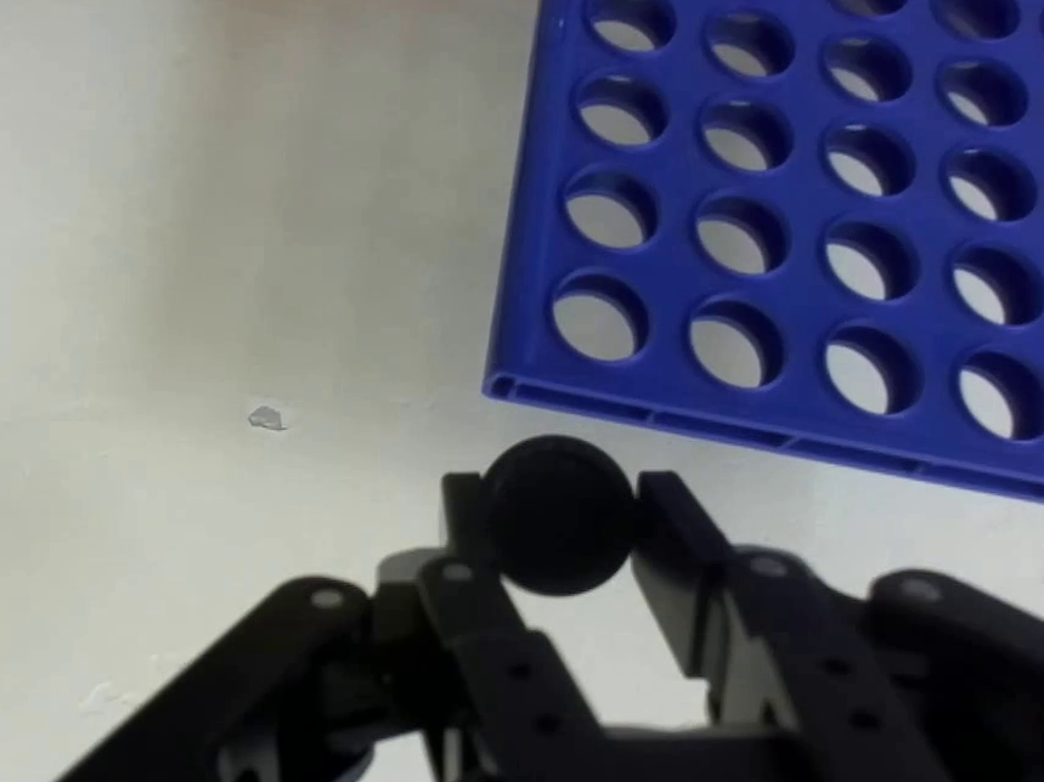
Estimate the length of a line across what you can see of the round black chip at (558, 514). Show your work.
Actual span ≈ 3.1 cm
Edge pixels: (553, 434), (565, 596)
Apparent span = √((565 - 553)² + (596 - 434)²) = 162 px
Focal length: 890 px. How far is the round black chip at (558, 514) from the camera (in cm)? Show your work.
Distance = focal length × actual span / apparent span = 890 × 3.1 / 162 = 17.0 cm
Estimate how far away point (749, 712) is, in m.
0.109
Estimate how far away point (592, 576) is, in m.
0.168
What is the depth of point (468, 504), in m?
0.151
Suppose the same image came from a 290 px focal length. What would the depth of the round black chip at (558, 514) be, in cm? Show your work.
Distance = focal length × actual span / apparent span = 290 × 3.1 / 162 = 5.5 cm
